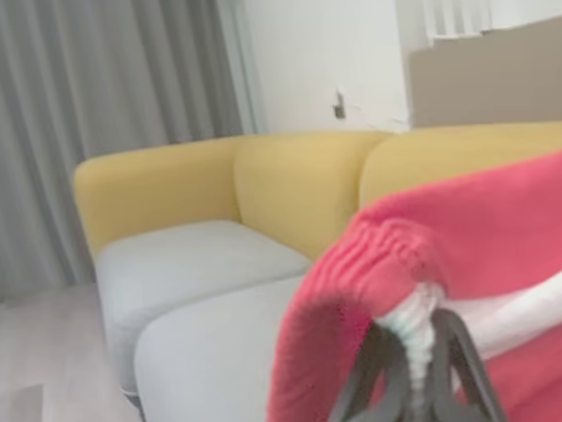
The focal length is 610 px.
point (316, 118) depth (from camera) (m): 2.56
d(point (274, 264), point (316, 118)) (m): 1.01
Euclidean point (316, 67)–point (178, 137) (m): 1.31
